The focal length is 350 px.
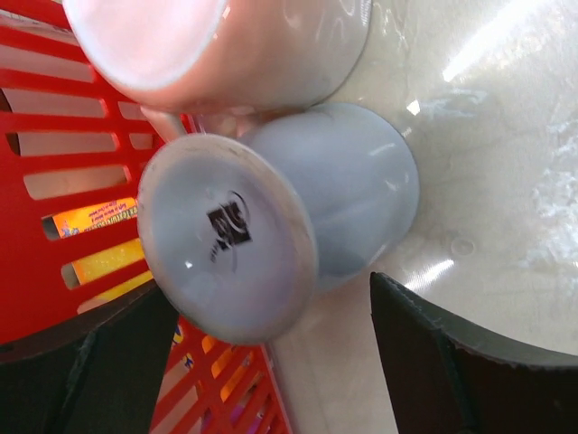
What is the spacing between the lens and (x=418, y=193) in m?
0.166

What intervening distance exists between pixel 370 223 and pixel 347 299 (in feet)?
0.278

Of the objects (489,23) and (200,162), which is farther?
(489,23)

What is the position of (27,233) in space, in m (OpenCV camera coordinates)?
(-0.086, 0.004, 0.112)

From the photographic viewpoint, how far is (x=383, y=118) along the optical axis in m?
0.165

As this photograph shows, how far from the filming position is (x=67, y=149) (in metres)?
0.131

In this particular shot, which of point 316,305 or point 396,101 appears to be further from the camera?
point 316,305

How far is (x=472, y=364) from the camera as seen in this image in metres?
0.063

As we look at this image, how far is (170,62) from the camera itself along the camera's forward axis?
10.1 cm

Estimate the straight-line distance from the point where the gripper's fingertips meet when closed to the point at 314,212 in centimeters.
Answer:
5.1

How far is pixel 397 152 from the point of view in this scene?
6.05 inches

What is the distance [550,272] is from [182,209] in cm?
15.5

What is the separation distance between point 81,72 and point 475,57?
0.161m

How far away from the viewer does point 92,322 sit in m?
0.088

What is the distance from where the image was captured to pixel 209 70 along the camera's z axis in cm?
10.1

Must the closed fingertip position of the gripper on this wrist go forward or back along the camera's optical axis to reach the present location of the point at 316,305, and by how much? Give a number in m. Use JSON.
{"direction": "forward", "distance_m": 0.063}

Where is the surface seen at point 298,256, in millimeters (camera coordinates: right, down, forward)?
(1, 10, 93)

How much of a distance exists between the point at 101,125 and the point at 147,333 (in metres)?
0.089

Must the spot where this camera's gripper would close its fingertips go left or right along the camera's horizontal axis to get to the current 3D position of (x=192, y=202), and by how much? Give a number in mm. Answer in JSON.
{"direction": "left", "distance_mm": 23}

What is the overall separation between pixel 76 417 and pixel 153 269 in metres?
0.050

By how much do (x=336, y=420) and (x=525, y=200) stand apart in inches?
6.97

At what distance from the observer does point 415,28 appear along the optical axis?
0.149 meters

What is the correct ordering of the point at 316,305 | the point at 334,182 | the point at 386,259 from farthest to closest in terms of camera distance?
the point at 316,305
the point at 386,259
the point at 334,182

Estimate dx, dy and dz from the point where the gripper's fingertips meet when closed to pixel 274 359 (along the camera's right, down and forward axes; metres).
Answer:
(-0.005, 0.066, 0.080)

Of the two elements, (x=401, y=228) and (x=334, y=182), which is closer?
(x=334, y=182)

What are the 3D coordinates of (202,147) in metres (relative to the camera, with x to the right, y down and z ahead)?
(-0.026, -0.020, 0.097)

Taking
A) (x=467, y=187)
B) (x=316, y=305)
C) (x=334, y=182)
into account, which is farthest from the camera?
(x=316, y=305)
